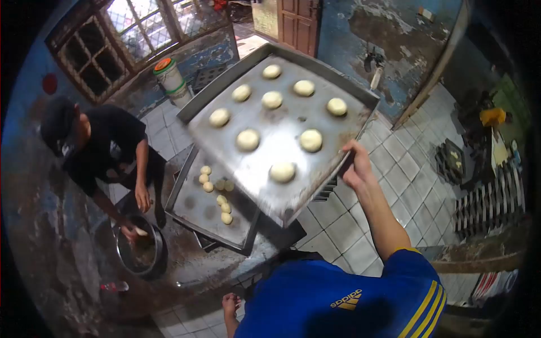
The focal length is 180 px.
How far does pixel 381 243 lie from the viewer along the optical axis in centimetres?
34.3

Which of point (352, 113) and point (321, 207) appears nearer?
point (352, 113)

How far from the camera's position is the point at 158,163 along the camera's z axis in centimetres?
104.0

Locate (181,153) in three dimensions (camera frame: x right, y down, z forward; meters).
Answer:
(-0.557, -0.113, 1.005)

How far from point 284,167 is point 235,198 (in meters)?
0.455

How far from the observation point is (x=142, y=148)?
27.17 inches

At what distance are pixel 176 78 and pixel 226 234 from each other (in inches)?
75.23

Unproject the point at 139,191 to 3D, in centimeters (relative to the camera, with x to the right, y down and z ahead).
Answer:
(-59.4, 8.9, 63.0)

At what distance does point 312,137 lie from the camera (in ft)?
1.355

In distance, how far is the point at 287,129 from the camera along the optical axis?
47.0 cm

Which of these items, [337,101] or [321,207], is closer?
[337,101]

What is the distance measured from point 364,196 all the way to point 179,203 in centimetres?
84.2

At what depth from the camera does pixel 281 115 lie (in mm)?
481

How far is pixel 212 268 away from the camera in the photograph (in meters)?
0.731

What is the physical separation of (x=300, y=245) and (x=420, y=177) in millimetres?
1738

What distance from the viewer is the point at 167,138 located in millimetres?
1970

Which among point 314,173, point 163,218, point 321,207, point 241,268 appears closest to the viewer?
point 314,173

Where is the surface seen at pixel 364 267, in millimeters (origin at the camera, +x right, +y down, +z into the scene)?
(917, 933, 1337)

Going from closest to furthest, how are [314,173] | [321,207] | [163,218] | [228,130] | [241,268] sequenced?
[314,173] → [228,130] → [241,268] → [163,218] → [321,207]

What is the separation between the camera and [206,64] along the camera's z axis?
199.1cm

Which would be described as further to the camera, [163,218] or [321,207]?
[321,207]

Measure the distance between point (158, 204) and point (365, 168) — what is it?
102.0 centimetres

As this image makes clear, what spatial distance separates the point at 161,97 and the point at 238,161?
2.334m
